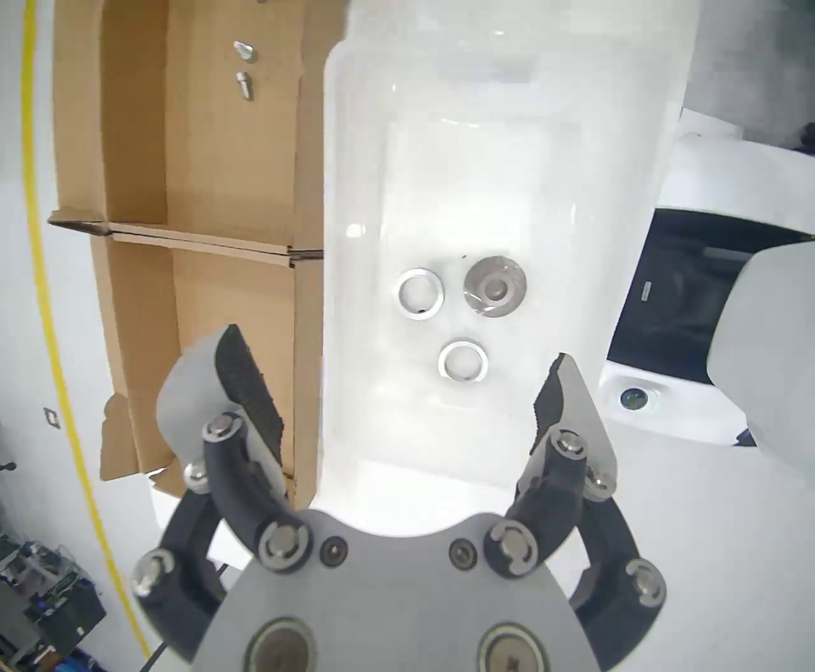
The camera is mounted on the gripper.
the flanged hub aperture needed (centimeters): 5.4
